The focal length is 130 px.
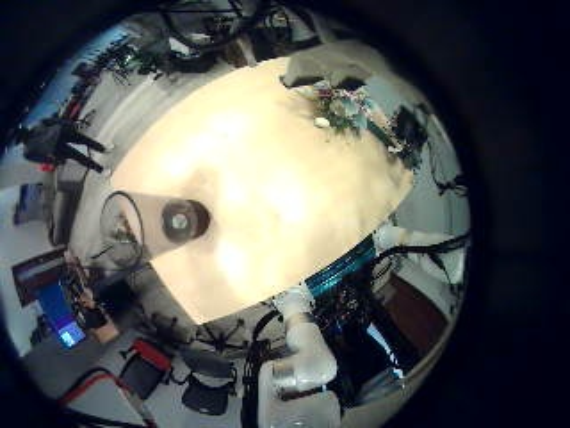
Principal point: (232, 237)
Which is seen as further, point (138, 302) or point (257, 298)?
point (138, 302)

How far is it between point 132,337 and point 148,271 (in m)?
1.263

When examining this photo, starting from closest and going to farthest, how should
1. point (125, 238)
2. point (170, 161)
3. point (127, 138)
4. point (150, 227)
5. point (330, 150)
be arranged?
point (150, 227)
point (125, 238)
point (330, 150)
point (170, 161)
point (127, 138)

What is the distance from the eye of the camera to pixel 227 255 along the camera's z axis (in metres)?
0.408

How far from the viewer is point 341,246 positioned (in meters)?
0.342

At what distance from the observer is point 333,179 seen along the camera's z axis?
1.020 feet

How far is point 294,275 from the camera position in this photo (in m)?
0.384

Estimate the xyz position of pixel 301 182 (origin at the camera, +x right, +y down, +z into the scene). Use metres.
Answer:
(0.195, -0.153, 0.332)

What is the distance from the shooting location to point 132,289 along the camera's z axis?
1529 millimetres

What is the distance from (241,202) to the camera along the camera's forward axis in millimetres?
371

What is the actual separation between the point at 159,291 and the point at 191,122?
1691mm

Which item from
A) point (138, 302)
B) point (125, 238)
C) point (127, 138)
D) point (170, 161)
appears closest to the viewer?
point (125, 238)

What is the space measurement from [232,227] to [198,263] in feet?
0.543

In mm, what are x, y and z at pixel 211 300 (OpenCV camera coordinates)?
(-78, 230, 451)

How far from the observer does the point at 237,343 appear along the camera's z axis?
4.613ft

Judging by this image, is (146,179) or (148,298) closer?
(146,179)

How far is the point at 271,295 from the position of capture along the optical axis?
41.0 cm

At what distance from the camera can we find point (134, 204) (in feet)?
0.465

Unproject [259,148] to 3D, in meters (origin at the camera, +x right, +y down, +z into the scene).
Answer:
(0.076, -0.252, 0.332)

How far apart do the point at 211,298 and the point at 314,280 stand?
384mm

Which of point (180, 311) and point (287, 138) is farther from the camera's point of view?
point (180, 311)

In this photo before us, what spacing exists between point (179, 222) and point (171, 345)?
2218 millimetres

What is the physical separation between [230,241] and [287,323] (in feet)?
0.976
